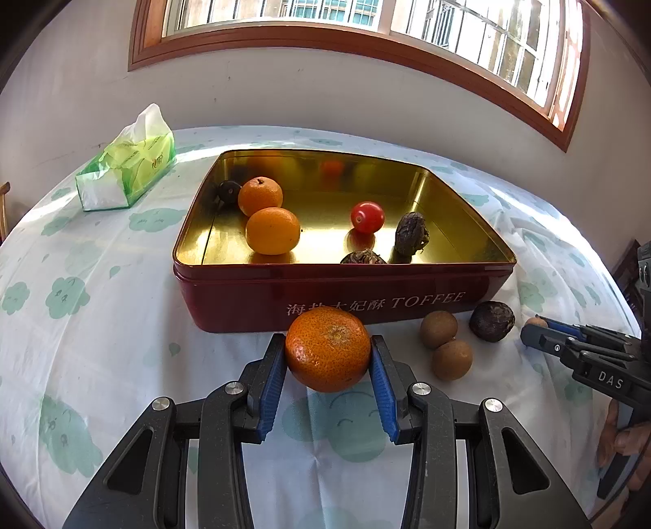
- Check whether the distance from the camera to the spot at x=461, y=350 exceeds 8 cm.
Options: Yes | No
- Yes
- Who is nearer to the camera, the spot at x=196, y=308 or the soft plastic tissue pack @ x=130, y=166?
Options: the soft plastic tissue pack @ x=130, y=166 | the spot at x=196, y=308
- the spot at x=196, y=308
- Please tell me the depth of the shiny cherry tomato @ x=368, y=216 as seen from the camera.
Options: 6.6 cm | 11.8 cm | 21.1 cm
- 21.1 cm
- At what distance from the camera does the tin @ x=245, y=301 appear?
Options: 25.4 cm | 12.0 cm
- 12.0 cm
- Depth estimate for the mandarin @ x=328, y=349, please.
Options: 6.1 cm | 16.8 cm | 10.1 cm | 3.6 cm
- 10.1 cm
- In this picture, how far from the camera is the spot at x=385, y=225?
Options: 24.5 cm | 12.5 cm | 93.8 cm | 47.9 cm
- 24.5 cm
